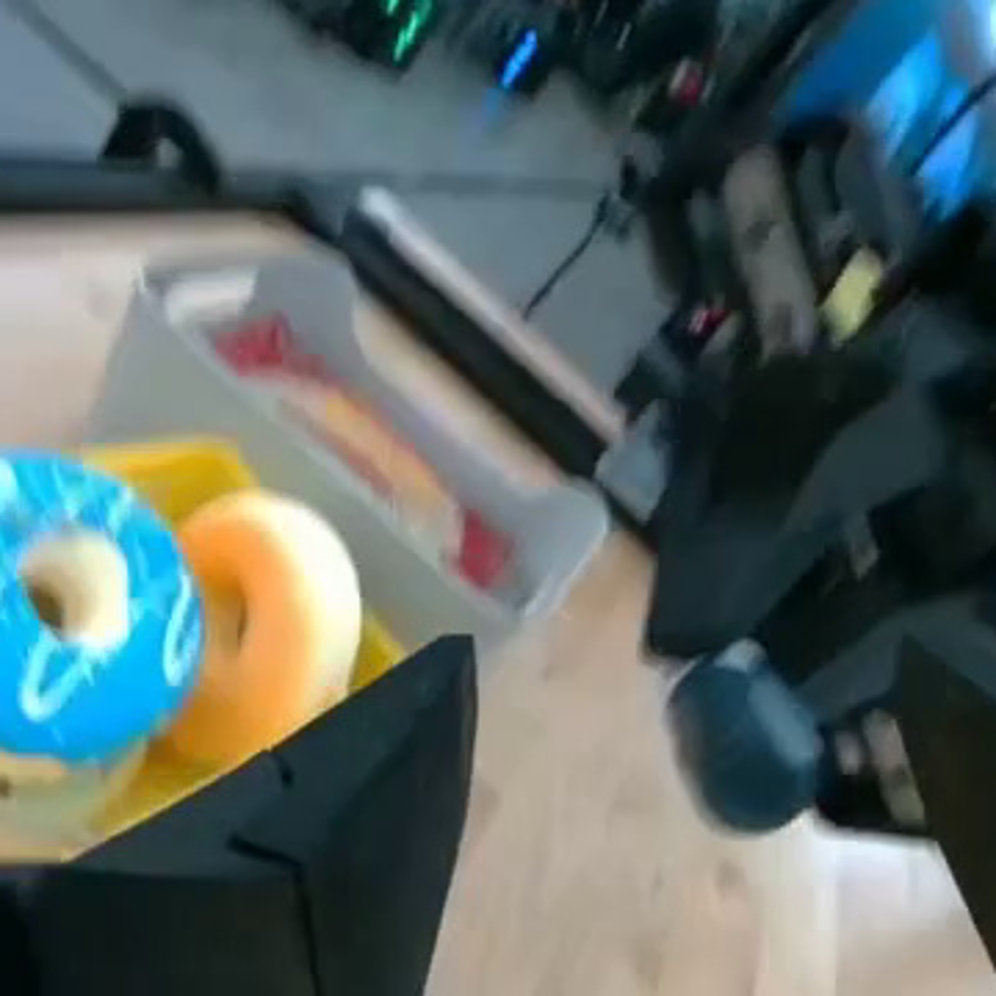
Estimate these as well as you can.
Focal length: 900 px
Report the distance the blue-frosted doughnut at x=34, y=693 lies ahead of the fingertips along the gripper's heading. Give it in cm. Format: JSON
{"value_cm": 7.5}
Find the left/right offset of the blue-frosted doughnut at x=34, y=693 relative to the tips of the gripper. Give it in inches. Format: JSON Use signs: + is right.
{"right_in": -5.4}
